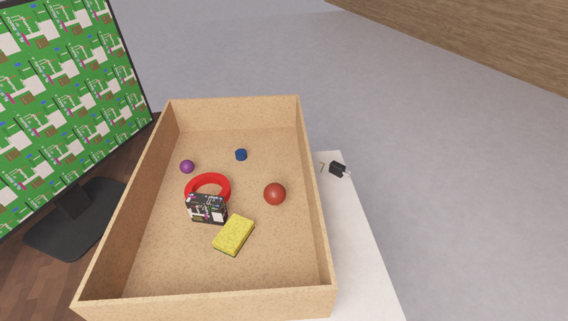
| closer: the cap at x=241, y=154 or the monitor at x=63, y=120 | The monitor |
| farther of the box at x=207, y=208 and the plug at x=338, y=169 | The plug |
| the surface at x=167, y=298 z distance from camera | 421 mm |
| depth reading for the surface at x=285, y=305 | 459 mm |
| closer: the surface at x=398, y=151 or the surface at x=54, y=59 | The surface at x=54, y=59 |
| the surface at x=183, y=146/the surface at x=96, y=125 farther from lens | The surface at x=183, y=146 |
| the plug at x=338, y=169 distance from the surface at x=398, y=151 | 1477 mm |
